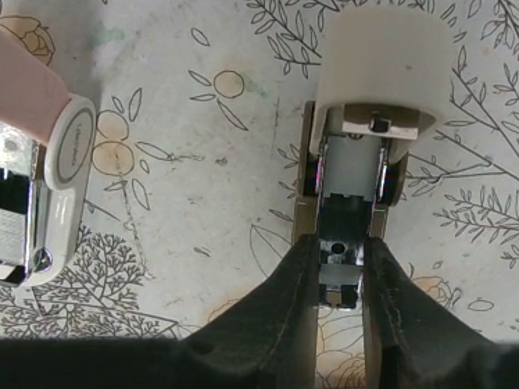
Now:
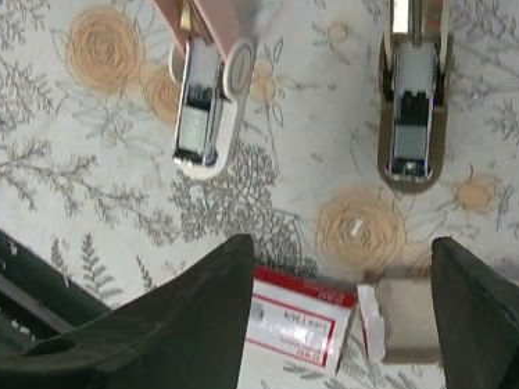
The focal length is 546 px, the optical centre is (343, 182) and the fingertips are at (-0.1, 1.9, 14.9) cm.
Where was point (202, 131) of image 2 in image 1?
[19, 236]
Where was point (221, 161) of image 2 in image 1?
[56, 264]
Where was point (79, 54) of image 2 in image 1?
out of view
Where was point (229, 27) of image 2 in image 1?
[47, 102]
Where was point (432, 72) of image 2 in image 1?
[375, 173]
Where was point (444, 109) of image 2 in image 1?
[386, 205]
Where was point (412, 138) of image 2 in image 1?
[344, 254]
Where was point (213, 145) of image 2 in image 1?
[40, 246]
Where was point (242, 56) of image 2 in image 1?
[75, 128]
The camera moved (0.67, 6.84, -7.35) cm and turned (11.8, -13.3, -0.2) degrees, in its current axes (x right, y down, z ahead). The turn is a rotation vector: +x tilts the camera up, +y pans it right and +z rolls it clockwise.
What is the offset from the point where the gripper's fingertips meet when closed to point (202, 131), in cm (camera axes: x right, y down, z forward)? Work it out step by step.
In image 1: (19, 236)
Lens distortion: small
Without the rotation = (19, 236) rotated by (-11.8, 13.3, 0.2) degrees = (163, 341)
Parallax in y = 341 - 131 = 210 px
Pixels from centre = 341 - 182 = 159 px
Depth = (focal length * move down - pixels from centre * move ahead) / parallax = (546 * 6.84 - 159 * (-7.35)) / 210 = (3734.64 - (-1168.65)) / 210 = 4903.29 / 210 = 23.3 cm
Right of the camera = (x - centre x) * depth / focal length = (202 - 343) * 23.3 / 546 = -6.0 cm
Down from the camera = (y - centre y) * depth / focal length = (131 - 182) * 23.3 / 546 = -2.2 cm
From the fingertips = (right, down, depth) - fingertips = (-6.0, -2.2, 23.3) - (-0.1, 1.9, 14.9) = (-5.9, -4.1, 8.4) cm
Between the fingers? no
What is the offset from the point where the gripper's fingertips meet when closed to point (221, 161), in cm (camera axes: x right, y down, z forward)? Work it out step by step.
In image 1: (56, 264)
Lens distortion: small
Without the rotation = (56, 264) rotated by (-11.8, 13.3, 0.2) degrees = (192, 371)
Parallax in y = 371 - 161 = 210 px
Pixels from centre = 371 - 182 = 189 px
Depth = (focal length * move down - pixels from centre * move ahead) / parallax = (546 * 6.84 - 189 * (-7.35)) / 210 = (3734.64 - (-1389.15)) / 210 = 5123.79 / 210 = 24.4 cm
Right of the camera = (x - centre x) * depth / focal length = (221 - 343) * 24.4 / 546 = -5.5 cm
Down from the camera = (y - centre y) * depth / focal length = (161 - 182) * 24.4 / 546 = -0.9 cm
From the fingertips = (right, down, depth) - fingertips = (-5.5, -0.9, 24.4) - (-0.1, 1.9, 14.9) = (-5.4, -2.8, 9.5) cm
Between the fingers? no
